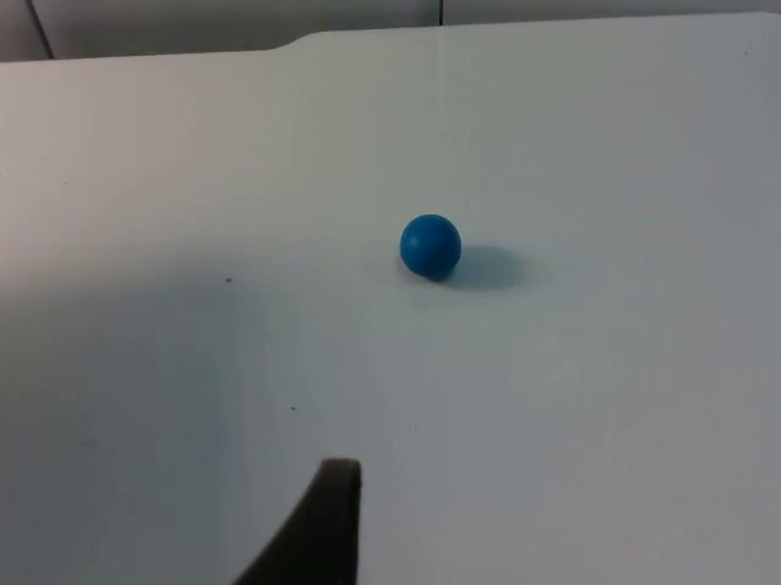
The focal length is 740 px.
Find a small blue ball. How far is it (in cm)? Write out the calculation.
Pixel: (428, 246)
Edge pixels: (430, 215), (430, 279)
Size in the image = 279 - 215 = 64 px
Actual size ≈ 4.4 cm
Depth = focal length * actual size / size in the image = 740 * 4.4 / 64 = 50.9 cm
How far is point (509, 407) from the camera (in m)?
0.449
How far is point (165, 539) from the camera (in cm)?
40.2
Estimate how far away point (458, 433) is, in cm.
43.9
